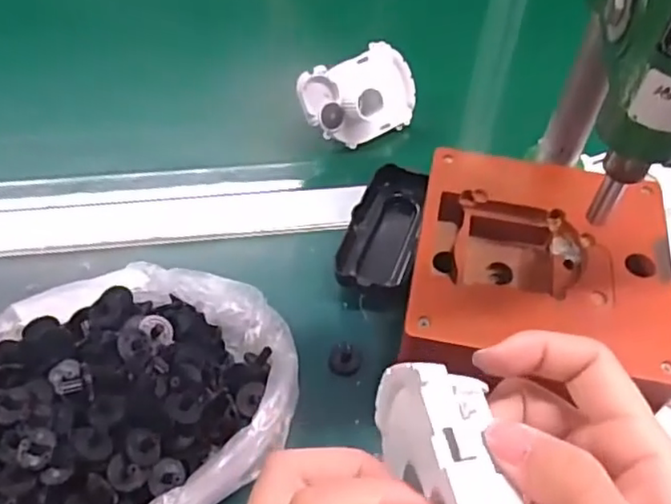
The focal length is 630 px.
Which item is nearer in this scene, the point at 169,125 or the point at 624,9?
the point at 624,9

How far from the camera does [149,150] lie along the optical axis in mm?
2080

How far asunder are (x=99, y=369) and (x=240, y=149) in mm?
1936

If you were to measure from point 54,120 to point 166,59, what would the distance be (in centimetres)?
40.2

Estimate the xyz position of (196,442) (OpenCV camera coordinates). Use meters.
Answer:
(-0.074, 0.101, 0.339)

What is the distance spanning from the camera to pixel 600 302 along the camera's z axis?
0.36m

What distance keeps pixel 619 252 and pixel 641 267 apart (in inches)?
0.60

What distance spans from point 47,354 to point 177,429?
86 mm

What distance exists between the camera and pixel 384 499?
0.586 ft

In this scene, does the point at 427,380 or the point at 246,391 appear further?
the point at 246,391

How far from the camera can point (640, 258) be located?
1.233ft

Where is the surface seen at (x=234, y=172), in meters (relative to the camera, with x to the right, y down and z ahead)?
(-0.081, -0.064, 0.512)

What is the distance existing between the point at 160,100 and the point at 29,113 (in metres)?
0.43

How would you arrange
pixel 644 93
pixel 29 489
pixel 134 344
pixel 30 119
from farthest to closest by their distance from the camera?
pixel 30 119
pixel 134 344
pixel 29 489
pixel 644 93

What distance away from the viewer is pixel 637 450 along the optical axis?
0.19 meters

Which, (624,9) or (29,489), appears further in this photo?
(29,489)

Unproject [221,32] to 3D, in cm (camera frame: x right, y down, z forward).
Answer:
(-36.4, -70.3, 204.4)

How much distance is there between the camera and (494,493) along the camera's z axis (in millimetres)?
181

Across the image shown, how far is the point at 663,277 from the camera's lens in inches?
14.48

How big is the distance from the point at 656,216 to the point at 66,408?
36.2 cm

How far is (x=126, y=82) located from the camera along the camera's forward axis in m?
1.97

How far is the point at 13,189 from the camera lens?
0.49 meters

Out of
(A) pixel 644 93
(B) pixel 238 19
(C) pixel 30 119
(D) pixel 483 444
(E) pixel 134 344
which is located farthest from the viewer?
(B) pixel 238 19
